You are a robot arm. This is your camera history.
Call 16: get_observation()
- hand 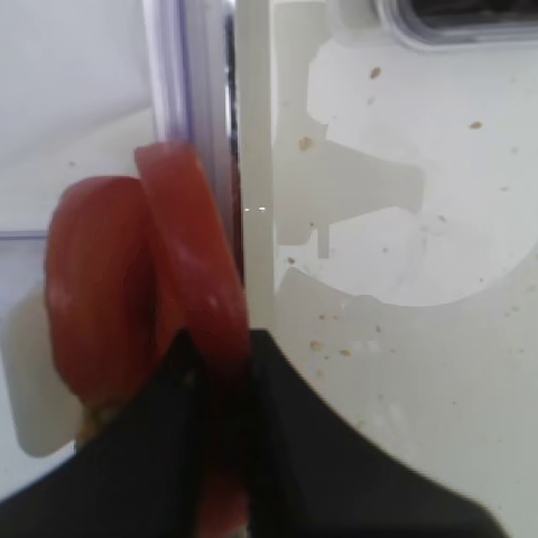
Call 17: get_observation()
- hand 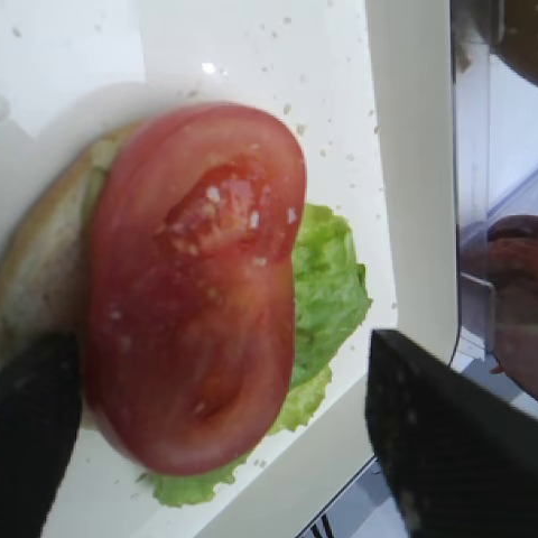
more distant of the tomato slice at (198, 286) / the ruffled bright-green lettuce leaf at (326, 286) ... The ruffled bright-green lettuce leaf
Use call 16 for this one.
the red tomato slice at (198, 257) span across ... 12 mm
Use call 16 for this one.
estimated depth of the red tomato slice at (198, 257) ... 102 mm
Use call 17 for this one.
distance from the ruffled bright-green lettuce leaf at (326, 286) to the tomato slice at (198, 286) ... 53 mm
